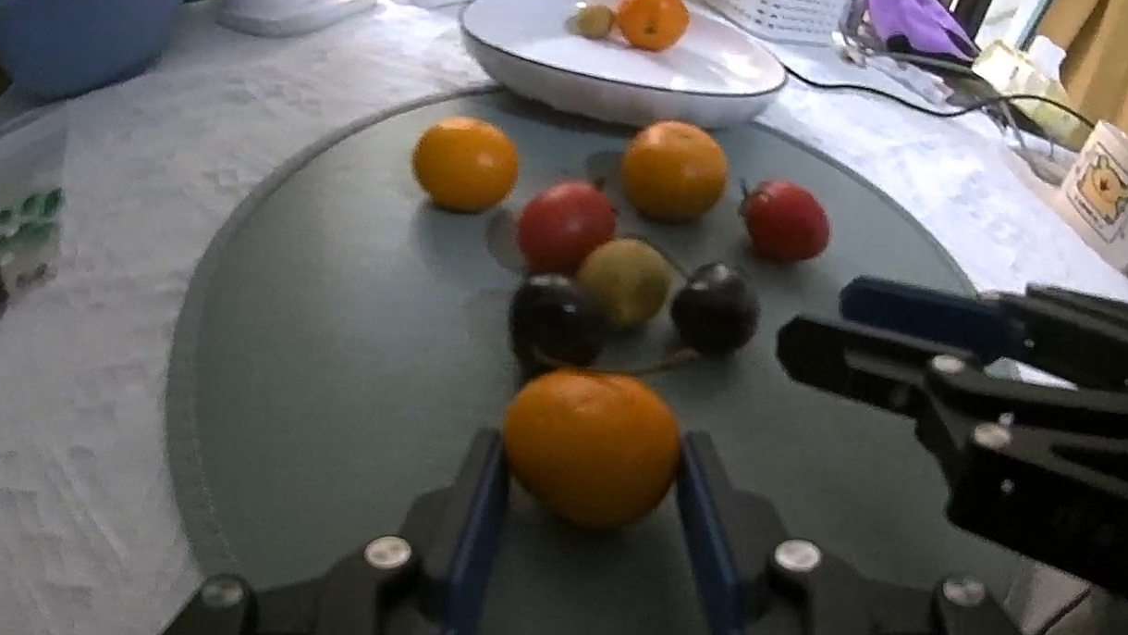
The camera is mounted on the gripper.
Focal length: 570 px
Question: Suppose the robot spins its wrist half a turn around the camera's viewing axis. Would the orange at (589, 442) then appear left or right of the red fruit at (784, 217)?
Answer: Right.

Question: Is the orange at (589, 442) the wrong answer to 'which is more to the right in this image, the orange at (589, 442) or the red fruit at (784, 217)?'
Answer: Yes.

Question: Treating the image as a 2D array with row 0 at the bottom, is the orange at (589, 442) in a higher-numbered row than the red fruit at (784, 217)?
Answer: No.

